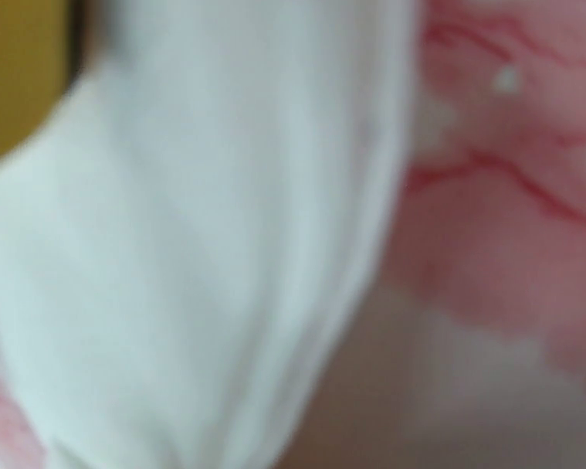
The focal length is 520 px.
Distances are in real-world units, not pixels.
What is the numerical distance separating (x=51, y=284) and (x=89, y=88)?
0.041 metres

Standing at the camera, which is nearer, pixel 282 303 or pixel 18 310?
pixel 282 303

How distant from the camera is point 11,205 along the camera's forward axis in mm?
95

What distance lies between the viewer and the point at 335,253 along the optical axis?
6.8 centimetres

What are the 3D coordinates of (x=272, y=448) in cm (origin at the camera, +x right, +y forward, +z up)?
(-0.2, 8.0, -3.5)

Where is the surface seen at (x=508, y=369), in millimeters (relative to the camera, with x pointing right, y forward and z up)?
(30, 63, -17)

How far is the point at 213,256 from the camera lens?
0.246 feet

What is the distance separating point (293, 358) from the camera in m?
0.074

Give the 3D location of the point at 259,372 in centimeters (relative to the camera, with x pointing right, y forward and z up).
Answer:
(-0.5, 7.6, -2.1)

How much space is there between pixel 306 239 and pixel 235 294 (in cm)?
1.4

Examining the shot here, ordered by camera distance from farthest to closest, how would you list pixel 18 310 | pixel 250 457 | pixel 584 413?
pixel 18 310 → pixel 250 457 → pixel 584 413

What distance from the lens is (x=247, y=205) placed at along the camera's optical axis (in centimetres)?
7.1

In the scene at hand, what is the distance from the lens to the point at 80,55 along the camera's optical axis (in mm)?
76

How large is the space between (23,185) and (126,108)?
3.3 cm

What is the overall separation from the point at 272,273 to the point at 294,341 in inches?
0.41

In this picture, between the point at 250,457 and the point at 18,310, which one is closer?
the point at 250,457

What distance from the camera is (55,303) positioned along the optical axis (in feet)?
0.310

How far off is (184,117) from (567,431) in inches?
2.79

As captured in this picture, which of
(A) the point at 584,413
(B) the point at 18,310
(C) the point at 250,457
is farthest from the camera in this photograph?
(B) the point at 18,310

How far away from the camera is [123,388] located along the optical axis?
3.53 inches

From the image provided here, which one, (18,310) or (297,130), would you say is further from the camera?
(18,310)

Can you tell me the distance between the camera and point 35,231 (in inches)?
3.63
